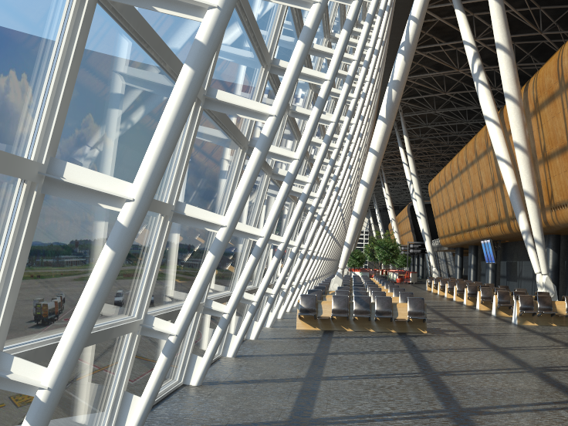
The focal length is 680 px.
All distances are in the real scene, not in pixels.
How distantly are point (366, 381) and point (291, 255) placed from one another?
5.23 meters

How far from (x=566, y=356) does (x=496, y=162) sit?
17.7m

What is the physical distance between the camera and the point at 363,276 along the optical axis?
40.7m

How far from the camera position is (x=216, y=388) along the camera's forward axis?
889 centimetres

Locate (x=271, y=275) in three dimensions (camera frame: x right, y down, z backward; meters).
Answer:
(-0.22, 1.09, -11.78)

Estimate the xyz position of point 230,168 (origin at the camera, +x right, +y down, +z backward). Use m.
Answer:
(-0.68, -0.56, -8.90)

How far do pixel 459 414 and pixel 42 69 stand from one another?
5.88m

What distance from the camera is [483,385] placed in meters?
9.39

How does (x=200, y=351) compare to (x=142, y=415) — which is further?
(x=200, y=351)

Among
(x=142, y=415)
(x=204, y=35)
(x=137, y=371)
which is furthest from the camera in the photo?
(x=137, y=371)

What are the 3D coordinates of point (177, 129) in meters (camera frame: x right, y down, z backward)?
(-0.57, -0.45, -3.78)

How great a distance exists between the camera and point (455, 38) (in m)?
47.5

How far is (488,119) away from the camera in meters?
26.5

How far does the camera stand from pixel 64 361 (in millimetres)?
3734

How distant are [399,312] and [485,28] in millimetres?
34070

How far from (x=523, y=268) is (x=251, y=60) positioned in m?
28.4

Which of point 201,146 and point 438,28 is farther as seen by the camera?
point 438,28

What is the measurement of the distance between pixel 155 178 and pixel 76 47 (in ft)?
2.73

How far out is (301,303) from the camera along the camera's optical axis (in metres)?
16.9

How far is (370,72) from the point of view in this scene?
1730 centimetres

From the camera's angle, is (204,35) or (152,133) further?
(152,133)

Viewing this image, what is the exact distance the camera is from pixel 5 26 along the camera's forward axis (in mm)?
3311

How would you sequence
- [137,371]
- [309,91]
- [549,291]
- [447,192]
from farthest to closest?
1. [447,192]
2. [549,291]
3. [309,91]
4. [137,371]
